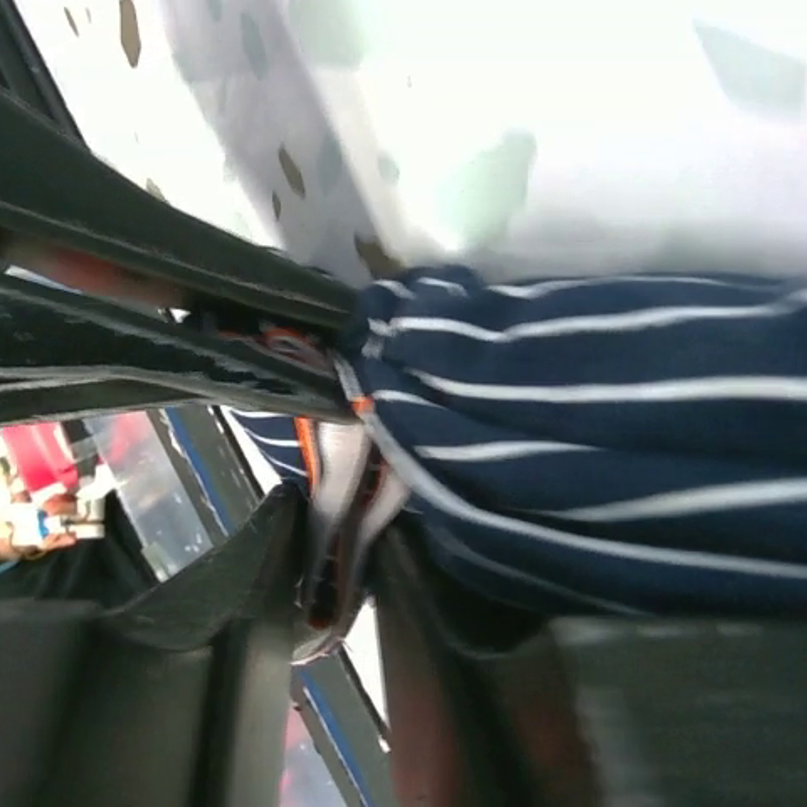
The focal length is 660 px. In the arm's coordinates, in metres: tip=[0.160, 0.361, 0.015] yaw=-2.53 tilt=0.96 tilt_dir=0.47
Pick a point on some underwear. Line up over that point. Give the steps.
Underwear: pixel (629, 437)
Spot straight below the gripper: (362, 477)
Offset right in the image ≈ 0.059 m
Offset up in the image ≈ 0.069 m
Image right, in the arm's axes = (cos(yaw), sin(yaw)) = (cos(-2.53), sin(-2.53)) = (-0.819, -0.574)
Image up, in the arm's axes = (-sin(yaw), cos(yaw)) = (0.574, -0.819)
Move = offset right · image right + offset up · image up = 0.059 · (-0.819, -0.574) + 0.069 · (0.574, -0.819) = (-0.009, -0.090) m
Goal = tip + move = (0.160, 0.361) + (-0.009, -0.090) = (0.151, 0.271) m
Distance to move = √((-0.009)² + (-0.090)²) = 0.090 m
Lined up before moving (within 0.02 m)? 0.090 ≥ 0.02, so no
